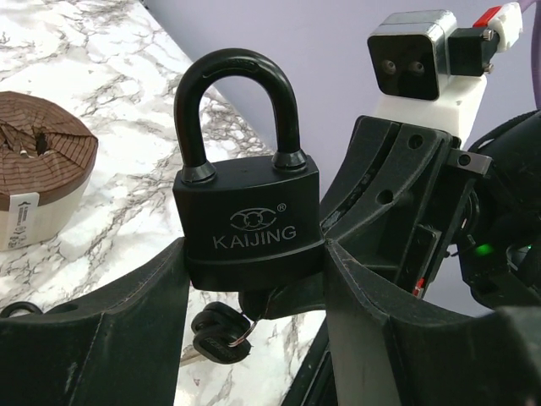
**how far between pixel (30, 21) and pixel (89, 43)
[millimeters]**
76 millimeters.

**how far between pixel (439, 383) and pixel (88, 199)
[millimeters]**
439 millimeters.

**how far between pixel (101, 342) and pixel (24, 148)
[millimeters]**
296 millimeters.

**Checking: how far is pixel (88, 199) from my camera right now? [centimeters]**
40.7 centimeters.

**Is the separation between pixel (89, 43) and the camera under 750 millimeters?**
Yes.

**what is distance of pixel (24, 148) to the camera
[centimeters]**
28.6 centimeters.

